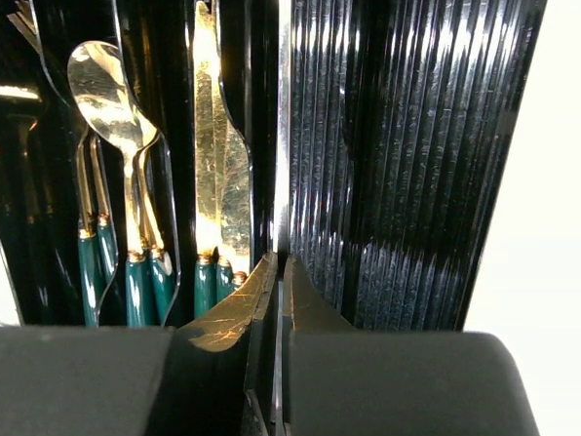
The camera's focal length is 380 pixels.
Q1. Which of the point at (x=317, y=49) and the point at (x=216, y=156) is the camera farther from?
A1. the point at (x=216, y=156)

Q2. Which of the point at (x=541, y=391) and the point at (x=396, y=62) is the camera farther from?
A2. the point at (x=541, y=391)

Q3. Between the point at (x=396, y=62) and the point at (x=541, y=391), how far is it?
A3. Close to 14.7 centimeters.

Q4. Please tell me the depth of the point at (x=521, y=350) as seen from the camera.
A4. That's 15.5 centimeters.

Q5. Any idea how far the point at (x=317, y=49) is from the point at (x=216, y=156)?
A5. approx 6.2 centimeters

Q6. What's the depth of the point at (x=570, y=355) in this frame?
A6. 14.8 centimeters, roughly.

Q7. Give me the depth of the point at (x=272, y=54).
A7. Approximately 14.2 centimeters.

